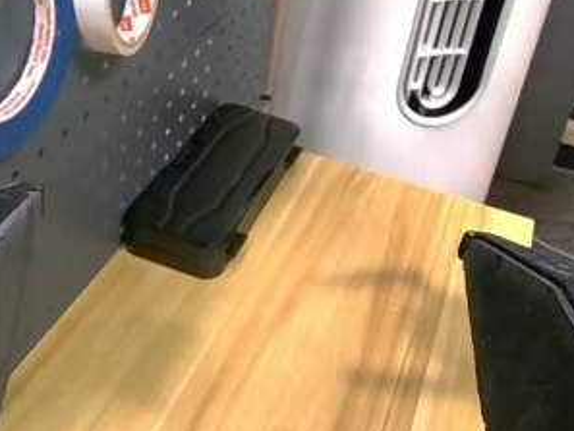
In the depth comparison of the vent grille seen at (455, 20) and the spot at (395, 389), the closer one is the spot at (395, 389).
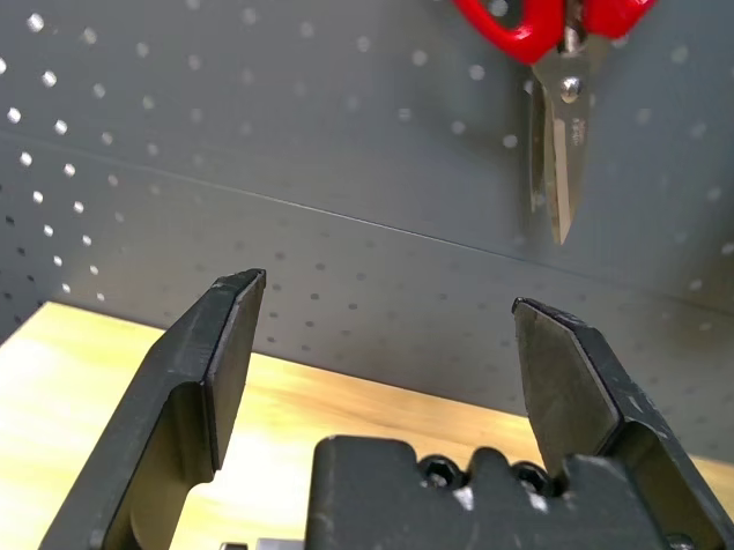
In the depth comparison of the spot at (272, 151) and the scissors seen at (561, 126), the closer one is the scissors seen at (561, 126).
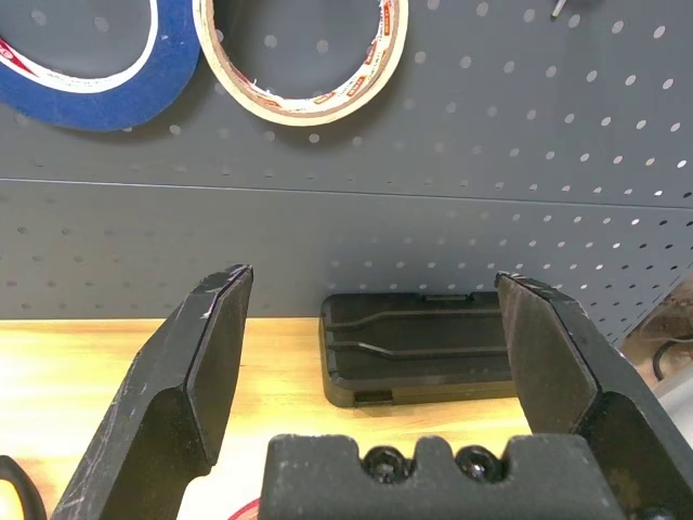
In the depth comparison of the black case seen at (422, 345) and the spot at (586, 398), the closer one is the spot at (586, 398).
